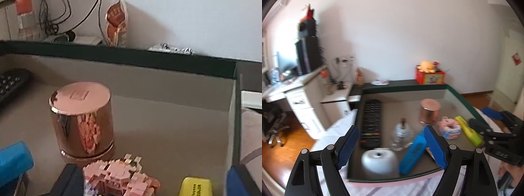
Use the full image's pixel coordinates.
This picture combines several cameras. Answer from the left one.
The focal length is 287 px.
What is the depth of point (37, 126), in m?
0.257
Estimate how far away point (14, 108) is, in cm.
28.1
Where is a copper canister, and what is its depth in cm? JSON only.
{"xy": [81, 119], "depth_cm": 19.0}
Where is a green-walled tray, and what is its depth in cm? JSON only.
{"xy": [236, 133], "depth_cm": 17.5}
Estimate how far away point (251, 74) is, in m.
1.074
